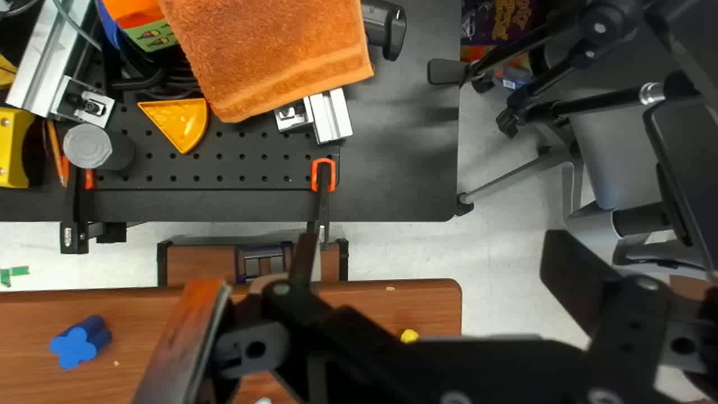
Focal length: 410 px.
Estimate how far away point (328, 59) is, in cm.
41.6
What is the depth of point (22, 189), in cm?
45.1
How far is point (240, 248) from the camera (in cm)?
117.7
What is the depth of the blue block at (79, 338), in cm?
39.9
